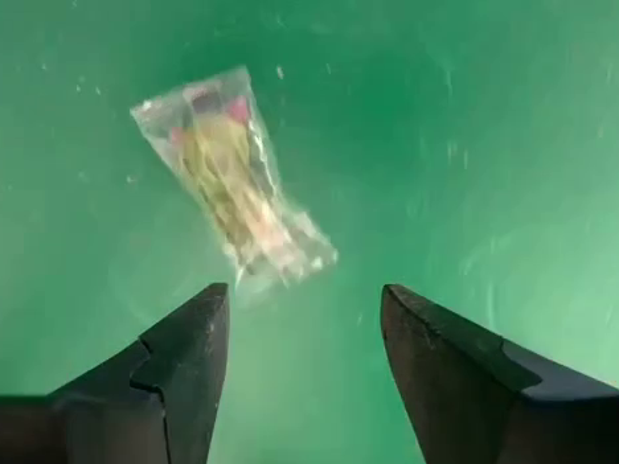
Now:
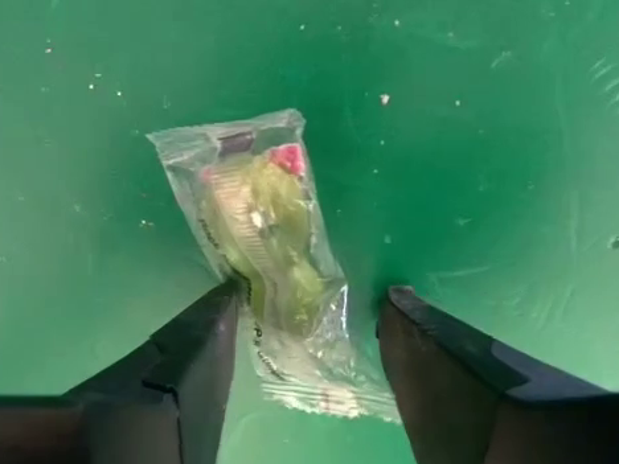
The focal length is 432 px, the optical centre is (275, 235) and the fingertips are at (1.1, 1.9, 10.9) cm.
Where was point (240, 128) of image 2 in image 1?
[204, 88]
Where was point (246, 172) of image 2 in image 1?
[213, 131]
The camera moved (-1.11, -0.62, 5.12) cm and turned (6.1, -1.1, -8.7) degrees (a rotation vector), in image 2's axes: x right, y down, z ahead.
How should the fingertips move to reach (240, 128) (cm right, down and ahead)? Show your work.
Same point in image 1: (204, 88)
Lens distortion: small
With the camera's turn undone = (204, 88) rotated by (-6.1, 1.1, 8.7) degrees = (233, 130)
Disparity in x = 233 - 240 = -7 px, too small to triangulate
Estimated depth: about 9.3 cm
Right of the camera = (x - centre x) * depth / focal length = (240 - 275) * 9.3 / 432 = -0.8 cm
Down from the camera = (y - centre y) * depth / focal length = (128 - 235) * 9.3 / 432 = -2.3 cm
From the fingertips = (right, down, depth) - fingertips = (-0.8, -2.3, 9.3) - (1.1, 1.9, 10.9) = (-1.9, -4.2, -1.6) cm
Between the fingers? no
